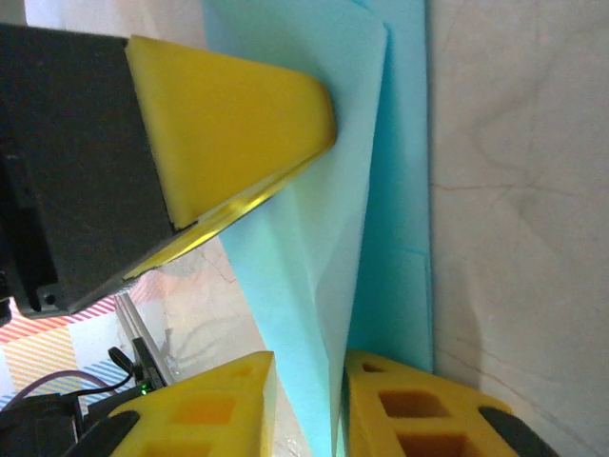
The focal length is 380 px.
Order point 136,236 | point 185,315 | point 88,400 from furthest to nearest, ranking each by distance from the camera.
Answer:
point 88,400, point 185,315, point 136,236

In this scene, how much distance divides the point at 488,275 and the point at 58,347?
2.366 ft

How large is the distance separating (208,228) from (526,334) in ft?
0.217

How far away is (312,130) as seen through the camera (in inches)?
3.14

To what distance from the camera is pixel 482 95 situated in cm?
5.9

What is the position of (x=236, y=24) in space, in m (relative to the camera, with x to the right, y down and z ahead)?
(-0.020, -0.064, 0.116)

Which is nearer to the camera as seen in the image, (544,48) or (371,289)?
(544,48)

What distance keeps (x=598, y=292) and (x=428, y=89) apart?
0.135 feet

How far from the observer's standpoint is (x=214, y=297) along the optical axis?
188mm

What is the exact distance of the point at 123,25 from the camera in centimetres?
23.3

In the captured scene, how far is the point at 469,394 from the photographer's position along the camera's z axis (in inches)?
2.64

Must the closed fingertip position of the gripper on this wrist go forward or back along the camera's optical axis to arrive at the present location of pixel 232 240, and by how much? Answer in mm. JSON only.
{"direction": "forward", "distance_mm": 53}

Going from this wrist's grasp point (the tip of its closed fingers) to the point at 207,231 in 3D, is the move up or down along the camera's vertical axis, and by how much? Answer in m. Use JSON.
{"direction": "up", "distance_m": 0.035}

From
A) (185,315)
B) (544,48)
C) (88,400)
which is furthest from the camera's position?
(88,400)

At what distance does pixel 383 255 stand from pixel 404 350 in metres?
0.022

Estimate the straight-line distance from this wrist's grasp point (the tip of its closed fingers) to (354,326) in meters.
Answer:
0.016

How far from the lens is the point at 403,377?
0.243ft

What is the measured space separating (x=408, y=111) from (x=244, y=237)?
81 mm

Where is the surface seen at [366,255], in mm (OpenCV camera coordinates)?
(15, 6, 87)

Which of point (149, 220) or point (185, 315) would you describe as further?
point (185, 315)

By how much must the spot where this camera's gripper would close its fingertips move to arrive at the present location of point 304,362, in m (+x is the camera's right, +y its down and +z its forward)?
(0.000, 0.006, 0.024)

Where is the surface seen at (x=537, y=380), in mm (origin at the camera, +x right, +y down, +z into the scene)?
(39, 24, 60)

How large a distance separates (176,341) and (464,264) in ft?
0.858

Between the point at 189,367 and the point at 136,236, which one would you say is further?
the point at 189,367

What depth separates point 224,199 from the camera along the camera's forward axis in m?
0.071

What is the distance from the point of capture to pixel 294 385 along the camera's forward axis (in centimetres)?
12.6

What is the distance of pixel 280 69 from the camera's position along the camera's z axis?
0.248 feet
